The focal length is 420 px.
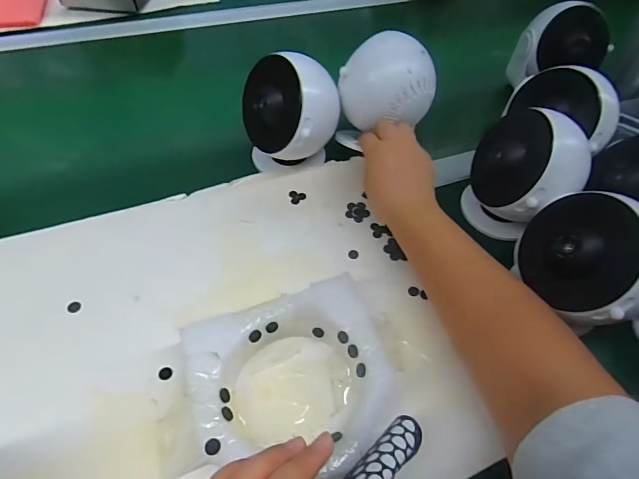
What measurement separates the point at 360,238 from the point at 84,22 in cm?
59.3

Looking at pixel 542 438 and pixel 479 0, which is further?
pixel 479 0

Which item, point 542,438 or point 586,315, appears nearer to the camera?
point 542,438

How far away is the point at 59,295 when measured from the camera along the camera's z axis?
379 millimetres

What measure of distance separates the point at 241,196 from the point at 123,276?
5.42 inches

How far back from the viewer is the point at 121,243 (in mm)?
410

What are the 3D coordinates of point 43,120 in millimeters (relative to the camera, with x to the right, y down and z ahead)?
(-747, -322, 1163)

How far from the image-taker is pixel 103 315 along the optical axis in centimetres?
37.0

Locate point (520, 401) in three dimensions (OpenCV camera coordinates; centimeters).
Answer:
(13.9, 11.2, 28.2)

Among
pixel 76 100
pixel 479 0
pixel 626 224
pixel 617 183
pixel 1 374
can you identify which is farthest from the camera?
pixel 76 100

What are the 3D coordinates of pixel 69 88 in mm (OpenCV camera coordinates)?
(-672, -407, 1150)

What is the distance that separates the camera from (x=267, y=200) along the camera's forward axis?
17.74 inches

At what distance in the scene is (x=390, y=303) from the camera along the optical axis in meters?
0.39

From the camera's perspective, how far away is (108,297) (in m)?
0.38

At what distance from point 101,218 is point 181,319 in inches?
5.78

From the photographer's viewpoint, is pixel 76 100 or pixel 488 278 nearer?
pixel 488 278

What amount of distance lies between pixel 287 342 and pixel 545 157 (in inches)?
10.90

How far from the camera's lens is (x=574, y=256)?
315mm

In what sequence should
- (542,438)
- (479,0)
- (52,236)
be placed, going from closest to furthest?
(542,438) < (52,236) < (479,0)

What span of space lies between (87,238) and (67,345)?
0.349ft

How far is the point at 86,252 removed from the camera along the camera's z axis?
15.83 inches

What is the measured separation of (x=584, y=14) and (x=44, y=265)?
67.3 cm

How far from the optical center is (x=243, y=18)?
743 mm
